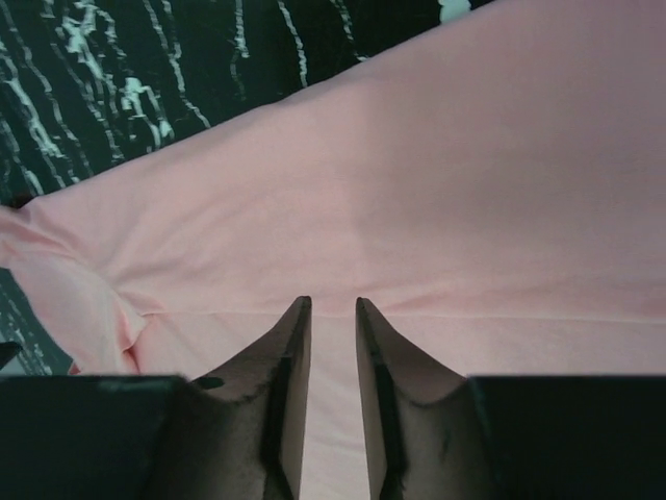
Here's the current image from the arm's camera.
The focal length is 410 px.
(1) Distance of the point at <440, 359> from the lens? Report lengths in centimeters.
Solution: 20.3 cm
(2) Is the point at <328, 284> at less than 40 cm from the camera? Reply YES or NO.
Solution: YES
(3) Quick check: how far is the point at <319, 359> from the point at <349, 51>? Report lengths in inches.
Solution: 6.7 in
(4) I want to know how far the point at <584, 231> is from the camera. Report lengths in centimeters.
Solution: 14.7 cm
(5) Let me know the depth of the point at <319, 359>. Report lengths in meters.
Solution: 0.250 m
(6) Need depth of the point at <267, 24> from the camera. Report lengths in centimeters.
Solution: 17.8 cm
